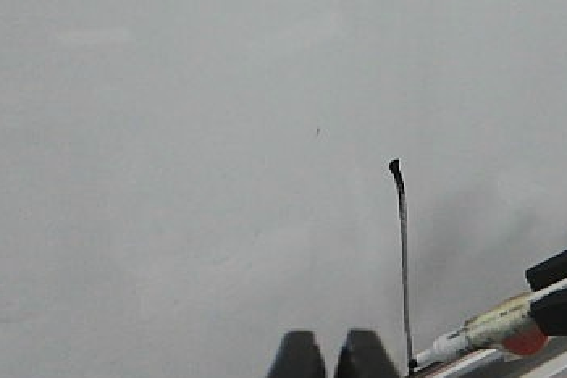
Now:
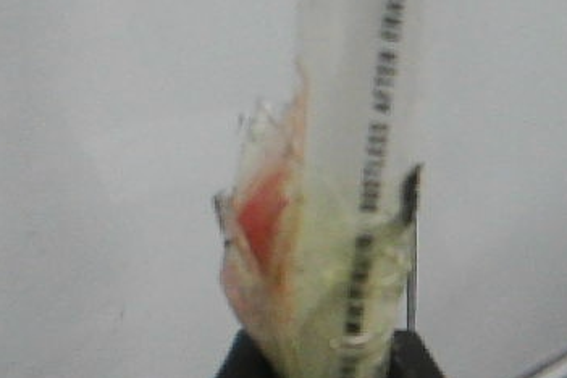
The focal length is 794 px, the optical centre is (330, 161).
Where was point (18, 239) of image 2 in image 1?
[216, 178]
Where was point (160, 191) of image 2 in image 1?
[278, 161]
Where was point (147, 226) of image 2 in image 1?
[271, 181]
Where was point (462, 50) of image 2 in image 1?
[423, 100]
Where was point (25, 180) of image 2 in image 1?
[222, 145]
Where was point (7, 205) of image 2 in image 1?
[214, 158]
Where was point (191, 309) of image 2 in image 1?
[288, 238]
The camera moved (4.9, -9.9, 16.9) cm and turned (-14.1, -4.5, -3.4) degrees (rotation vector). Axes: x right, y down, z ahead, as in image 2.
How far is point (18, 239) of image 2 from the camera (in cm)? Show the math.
In image 1: (216, 178)
Lens distortion: small
Corrected for the turn = (216, 178) rotated by (14.1, 4.5, 3.4) degrees = (282, -25)
Disparity in x = 282 - 18 = 264 px
Pixels from centre = 282 - 330 = -48 px
Depth = (focal length * move right - pixels from centre * move ahead) / disparity = (794 * 4.9 - (-48) * 16.9) / 264 = (3890.6 - (-811.2)) / 264 = 4701.8 / 264 = 17.8 cm
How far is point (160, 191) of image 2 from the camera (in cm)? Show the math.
In image 1: (278, 161)
Lens distortion: small
Corrected for the turn = (278, 161) rotated by (14.1, 4.5, 3.4) degrees = (346, -40)
Disparity in y = -40 - 191 = -231 px
Pixels from centre = -40 - 161 = -201 px
Depth = (focal length * move down - pixels from centre * move ahead) / disparity = (794 * (-9.9) - (-201) * 16.9) / (-231) = (-7860.6 - (-3396.9)) / (-231) = -4463.7 / (-231) = 19.3 cm
